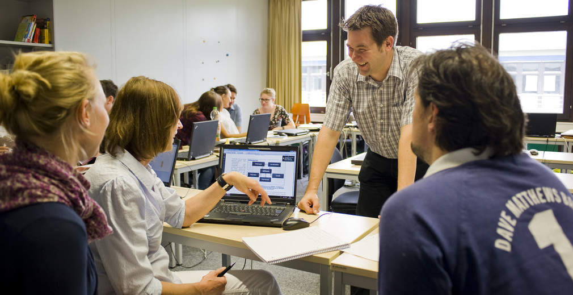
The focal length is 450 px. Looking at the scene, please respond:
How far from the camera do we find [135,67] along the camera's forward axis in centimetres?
575

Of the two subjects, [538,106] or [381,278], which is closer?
[381,278]

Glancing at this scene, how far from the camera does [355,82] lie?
83.6 inches

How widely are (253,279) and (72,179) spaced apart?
976mm

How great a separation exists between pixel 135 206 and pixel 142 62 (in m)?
4.91

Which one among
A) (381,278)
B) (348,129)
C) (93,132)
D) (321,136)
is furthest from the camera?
(348,129)

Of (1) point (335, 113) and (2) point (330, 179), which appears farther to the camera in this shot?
(2) point (330, 179)

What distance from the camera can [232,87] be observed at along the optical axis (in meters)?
6.32

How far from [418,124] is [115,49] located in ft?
17.2

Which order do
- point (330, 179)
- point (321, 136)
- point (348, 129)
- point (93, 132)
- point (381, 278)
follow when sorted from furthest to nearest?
point (348, 129) > point (330, 179) > point (321, 136) > point (93, 132) > point (381, 278)

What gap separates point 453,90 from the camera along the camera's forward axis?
2.58ft

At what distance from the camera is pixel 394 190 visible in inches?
88.2

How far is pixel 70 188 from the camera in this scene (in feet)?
2.87

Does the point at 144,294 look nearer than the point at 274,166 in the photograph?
Yes

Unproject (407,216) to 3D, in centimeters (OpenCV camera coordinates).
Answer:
(20, 11, 74)

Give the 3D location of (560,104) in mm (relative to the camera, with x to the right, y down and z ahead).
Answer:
(4225, -655, 6980)

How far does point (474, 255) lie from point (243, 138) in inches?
164

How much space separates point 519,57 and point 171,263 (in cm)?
639

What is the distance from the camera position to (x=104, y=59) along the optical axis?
5.26 meters

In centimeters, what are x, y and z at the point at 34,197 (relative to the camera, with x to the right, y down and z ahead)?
(-45, 9, 80)

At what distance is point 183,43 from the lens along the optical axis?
6.57 m

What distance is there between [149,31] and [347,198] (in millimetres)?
4042

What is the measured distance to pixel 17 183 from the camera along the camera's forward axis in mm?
813
